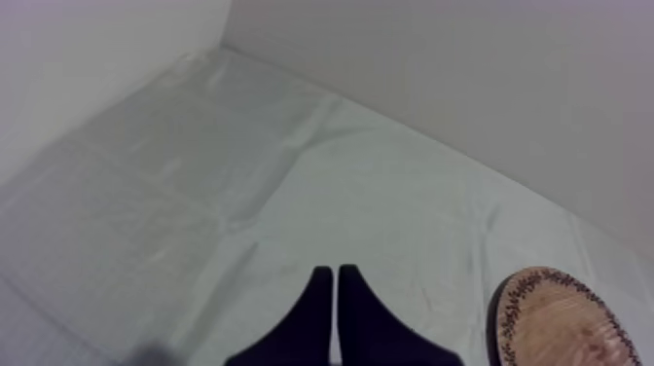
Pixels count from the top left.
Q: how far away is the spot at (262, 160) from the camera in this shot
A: 0.470 metres.
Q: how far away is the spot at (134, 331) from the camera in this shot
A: 0.252 metres.
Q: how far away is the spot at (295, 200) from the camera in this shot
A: 0.432 metres.
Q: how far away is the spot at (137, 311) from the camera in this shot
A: 0.268 metres.
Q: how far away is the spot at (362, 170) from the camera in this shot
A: 0.516 metres.
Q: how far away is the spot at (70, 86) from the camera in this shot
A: 0.373 metres.
